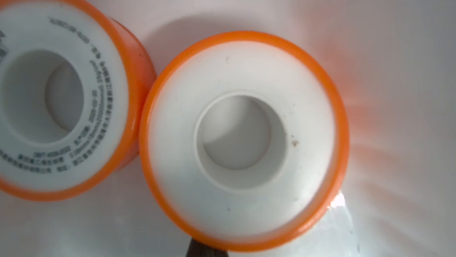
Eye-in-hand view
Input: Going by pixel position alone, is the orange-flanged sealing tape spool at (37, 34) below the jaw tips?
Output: No.
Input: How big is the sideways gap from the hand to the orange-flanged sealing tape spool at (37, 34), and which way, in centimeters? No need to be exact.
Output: 6cm to the left.
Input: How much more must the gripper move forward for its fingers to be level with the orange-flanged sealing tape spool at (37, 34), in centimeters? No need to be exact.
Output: Approx. 2cm.
